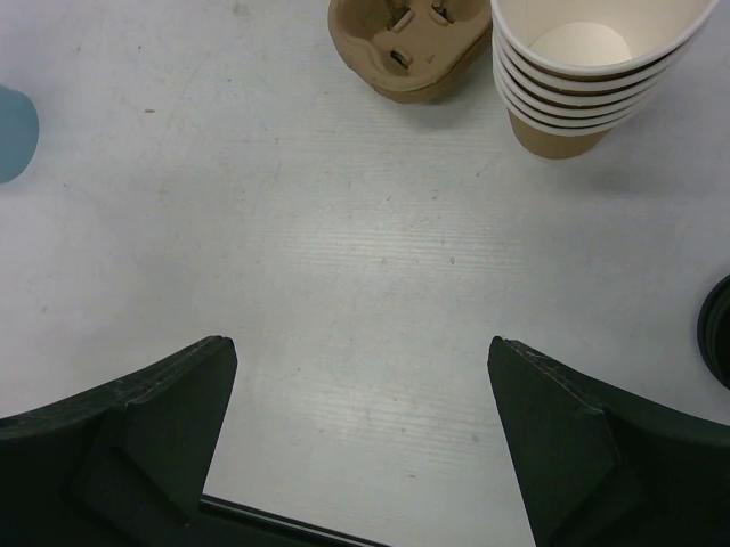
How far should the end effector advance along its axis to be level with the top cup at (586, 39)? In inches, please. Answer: Roughly 7.4in.
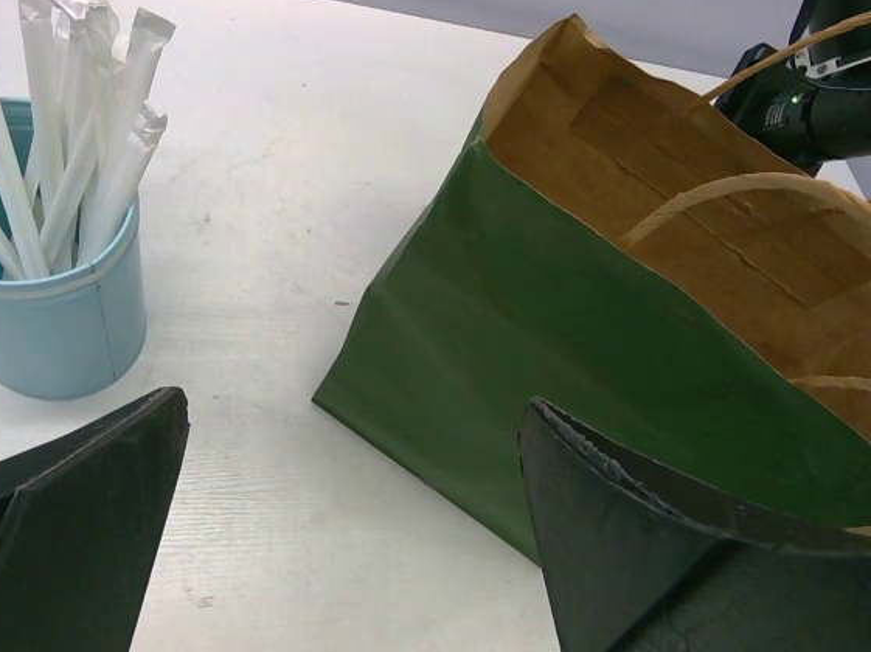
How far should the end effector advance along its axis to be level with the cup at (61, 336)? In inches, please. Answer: Roughly 4.5in.
